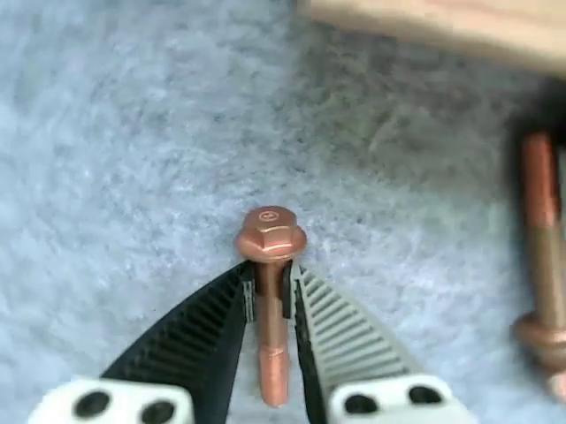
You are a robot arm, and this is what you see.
Query: How do the spot at pixel (x=410, y=261) and the spot at pixel (x=339, y=37) compare, which is closer to the camera?
Result: the spot at pixel (x=339, y=37)
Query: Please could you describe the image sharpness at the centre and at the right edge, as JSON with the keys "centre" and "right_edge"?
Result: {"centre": "fairly sharp", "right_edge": "blurry"}
Query: For this image, determine the depth of the spot at pixel (x=217, y=189). (in m) No need to be exact.
Result: approximately 0.10 metres
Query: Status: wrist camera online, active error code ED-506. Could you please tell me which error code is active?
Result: Error code ED-506.
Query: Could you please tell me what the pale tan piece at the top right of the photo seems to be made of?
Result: It seems to be made of wood.
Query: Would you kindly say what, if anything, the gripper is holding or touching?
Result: The gripper has a copper-coloured flanged bolt between its fingers.
Query: Guess how far the copper bolt near (x=270, y=309) is from the lens. (in m) No need to be exact.
Result: approximately 0.12 metres
Query: Could you tell me how far apart the spot at pixel (x=266, y=173) and the copper bolt near (x=270, y=309) really are? (in m) No need to be exact.
Result: approximately 0.04 metres
